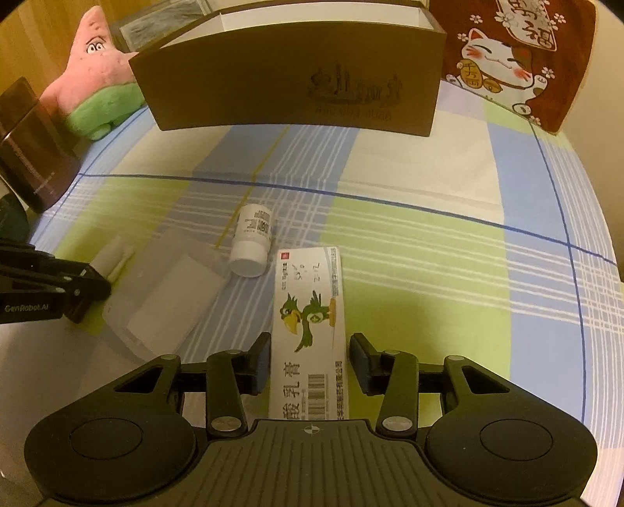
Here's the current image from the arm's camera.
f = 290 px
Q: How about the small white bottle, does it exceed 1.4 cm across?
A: Yes.
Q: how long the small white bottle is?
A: ~5.3 cm.
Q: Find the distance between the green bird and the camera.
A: ~14.1 cm.
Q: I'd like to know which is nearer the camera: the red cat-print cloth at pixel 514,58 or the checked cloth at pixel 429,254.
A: The checked cloth.
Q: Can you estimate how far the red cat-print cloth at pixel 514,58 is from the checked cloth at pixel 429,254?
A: ~32.4 cm.
